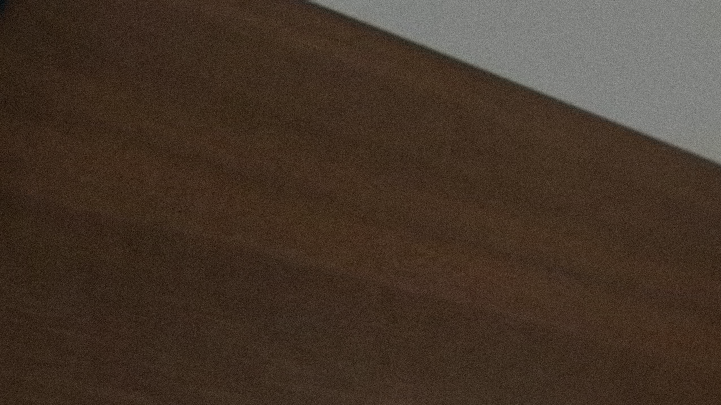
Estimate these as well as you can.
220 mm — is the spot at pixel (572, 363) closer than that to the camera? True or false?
false
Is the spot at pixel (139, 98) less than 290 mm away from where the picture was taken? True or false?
false
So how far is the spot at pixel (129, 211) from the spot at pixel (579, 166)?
about 287 mm
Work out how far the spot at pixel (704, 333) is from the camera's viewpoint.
about 504 mm
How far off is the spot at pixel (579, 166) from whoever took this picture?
about 487 mm
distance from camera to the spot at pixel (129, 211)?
about 372 mm
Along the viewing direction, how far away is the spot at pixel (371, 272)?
about 416 mm
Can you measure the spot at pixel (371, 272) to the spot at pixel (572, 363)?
about 148 mm
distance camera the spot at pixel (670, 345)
about 491 mm
